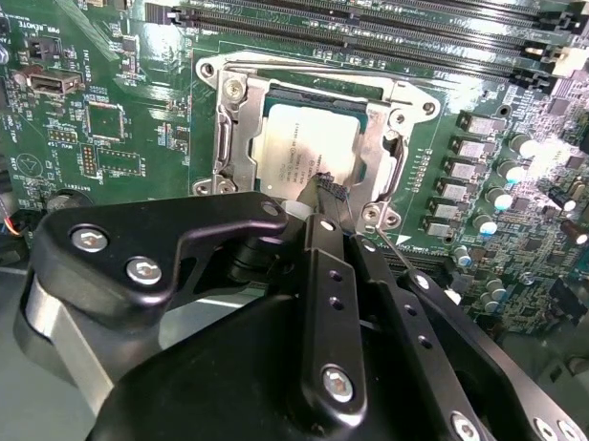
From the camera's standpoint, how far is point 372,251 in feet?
0.412

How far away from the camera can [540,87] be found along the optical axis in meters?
0.142

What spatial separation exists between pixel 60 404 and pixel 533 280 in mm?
231

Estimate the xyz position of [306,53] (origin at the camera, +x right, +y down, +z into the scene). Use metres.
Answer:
(0.005, -0.066, 0.150)

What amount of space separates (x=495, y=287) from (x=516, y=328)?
44mm

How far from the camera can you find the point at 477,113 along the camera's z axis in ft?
0.527

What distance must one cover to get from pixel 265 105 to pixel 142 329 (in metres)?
0.110

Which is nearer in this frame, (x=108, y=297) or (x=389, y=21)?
(x=108, y=297)

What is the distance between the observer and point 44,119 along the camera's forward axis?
170 mm

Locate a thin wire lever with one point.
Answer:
(399,254)

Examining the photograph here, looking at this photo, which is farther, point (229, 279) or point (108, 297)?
point (229, 279)

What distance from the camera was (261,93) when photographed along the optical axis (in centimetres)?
15.3

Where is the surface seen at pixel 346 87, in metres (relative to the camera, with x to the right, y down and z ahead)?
(0.022, -0.055, 0.157)

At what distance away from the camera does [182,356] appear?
0.212ft

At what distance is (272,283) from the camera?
113 millimetres

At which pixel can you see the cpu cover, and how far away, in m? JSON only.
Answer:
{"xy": [380, 136], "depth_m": 0.152}

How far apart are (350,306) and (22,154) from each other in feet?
0.585

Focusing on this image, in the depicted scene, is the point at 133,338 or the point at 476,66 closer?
the point at 133,338

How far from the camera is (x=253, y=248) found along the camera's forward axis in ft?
0.363
